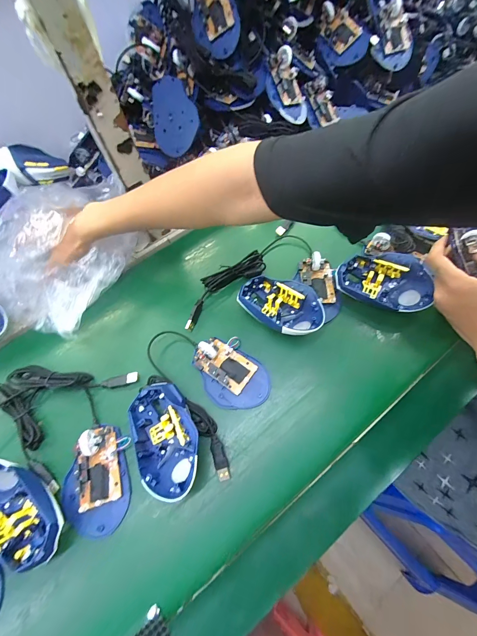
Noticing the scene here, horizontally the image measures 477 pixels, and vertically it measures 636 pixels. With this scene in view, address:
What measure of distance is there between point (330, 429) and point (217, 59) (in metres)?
0.581

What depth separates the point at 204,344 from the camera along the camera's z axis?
356mm

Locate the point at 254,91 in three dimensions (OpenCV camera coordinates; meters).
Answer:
(0.025, -0.368, 0.453)

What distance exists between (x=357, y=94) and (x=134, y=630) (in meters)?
0.849

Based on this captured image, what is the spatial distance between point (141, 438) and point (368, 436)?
0.256 meters

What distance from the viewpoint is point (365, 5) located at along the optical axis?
1.560 feet

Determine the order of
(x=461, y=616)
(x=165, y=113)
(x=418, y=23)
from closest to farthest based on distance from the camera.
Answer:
(x=165, y=113)
(x=418, y=23)
(x=461, y=616)

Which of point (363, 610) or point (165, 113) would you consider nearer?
point (165, 113)

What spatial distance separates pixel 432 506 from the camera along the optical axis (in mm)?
387

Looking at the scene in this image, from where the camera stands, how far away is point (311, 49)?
1.604 feet

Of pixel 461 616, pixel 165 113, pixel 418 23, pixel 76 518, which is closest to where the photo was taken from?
pixel 76 518

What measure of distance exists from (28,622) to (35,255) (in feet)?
1.245

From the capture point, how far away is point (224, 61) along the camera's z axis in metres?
0.452

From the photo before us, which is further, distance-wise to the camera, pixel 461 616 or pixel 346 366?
pixel 461 616

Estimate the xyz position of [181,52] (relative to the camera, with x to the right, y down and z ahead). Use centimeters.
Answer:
(-9.1, -42.8, 45.0)

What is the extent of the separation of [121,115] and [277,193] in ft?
0.713

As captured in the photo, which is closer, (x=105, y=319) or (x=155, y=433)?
(x=155, y=433)

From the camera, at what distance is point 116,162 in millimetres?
355

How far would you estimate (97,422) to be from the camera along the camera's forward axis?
348 mm

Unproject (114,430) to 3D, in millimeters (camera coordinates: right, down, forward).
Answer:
(-151, 137, 341)

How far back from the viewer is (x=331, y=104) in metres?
0.520

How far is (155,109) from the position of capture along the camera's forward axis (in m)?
0.443

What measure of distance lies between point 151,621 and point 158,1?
837 mm
